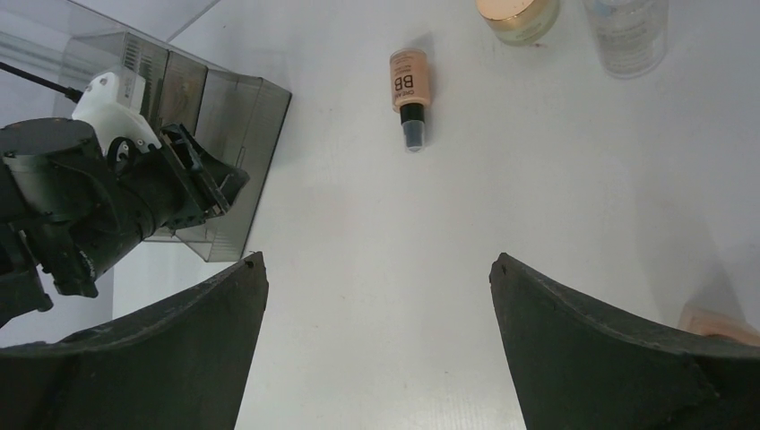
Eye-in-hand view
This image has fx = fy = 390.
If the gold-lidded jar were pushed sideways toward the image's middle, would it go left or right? Left
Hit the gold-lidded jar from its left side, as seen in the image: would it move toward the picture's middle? No
